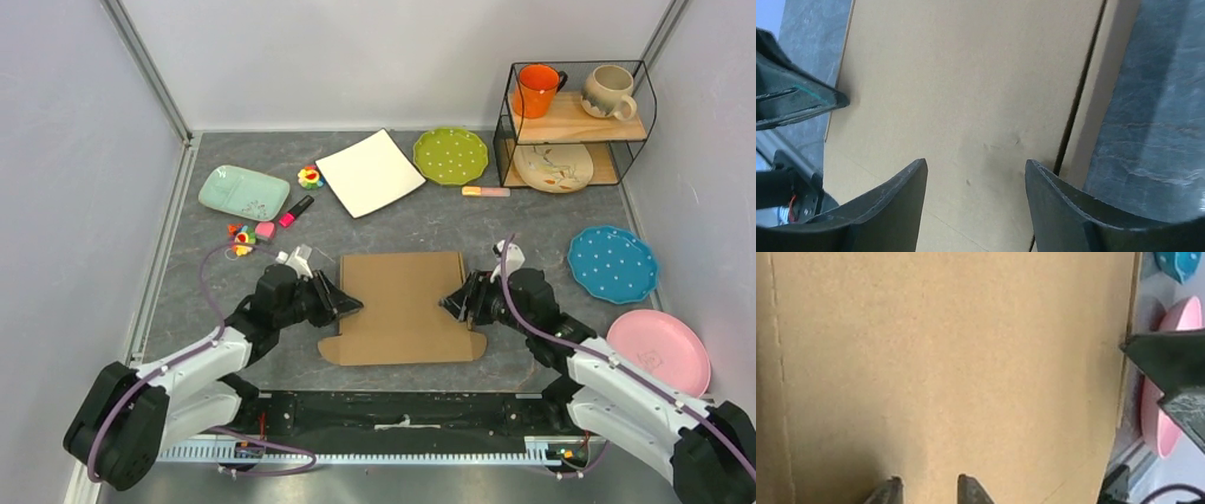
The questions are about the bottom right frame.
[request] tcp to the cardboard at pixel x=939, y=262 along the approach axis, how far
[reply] 4.6 cm
